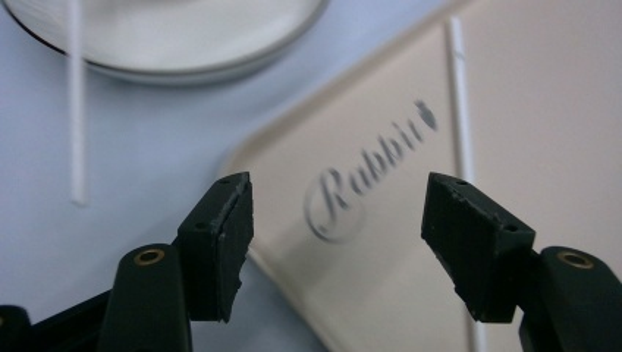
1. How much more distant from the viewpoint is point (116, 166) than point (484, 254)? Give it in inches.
3.4 inches
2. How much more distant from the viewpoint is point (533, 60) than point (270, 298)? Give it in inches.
2.9 inches
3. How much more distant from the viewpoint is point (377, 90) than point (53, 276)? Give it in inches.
2.1 inches
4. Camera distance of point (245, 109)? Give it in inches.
7.1 inches
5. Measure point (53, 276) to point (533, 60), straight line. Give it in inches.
12.0 inches
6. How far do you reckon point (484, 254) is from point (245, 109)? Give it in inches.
5.7 inches
